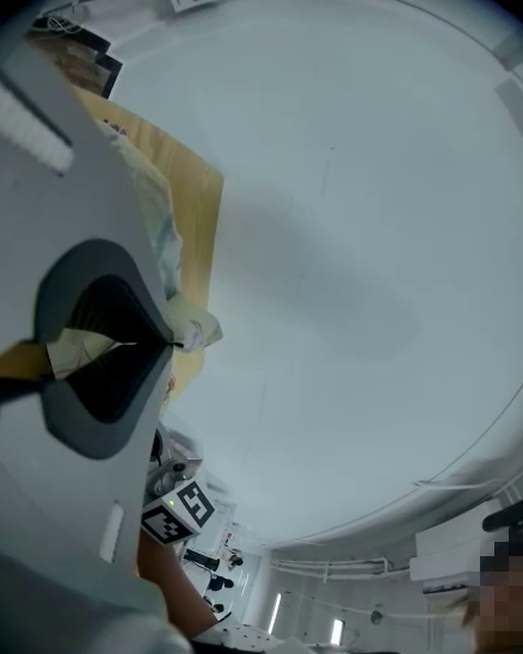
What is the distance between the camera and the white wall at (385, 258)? About 15.1 inches.
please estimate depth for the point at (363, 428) About 22.8 inches.
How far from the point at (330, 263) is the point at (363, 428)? About 24.1 inches.
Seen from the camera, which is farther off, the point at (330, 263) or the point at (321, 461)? The point at (321, 461).
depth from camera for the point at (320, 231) About 15.8 inches.
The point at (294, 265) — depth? About 17.6 inches.
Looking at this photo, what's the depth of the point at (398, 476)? About 25.7 inches.
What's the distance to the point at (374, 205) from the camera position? About 13.6 inches.
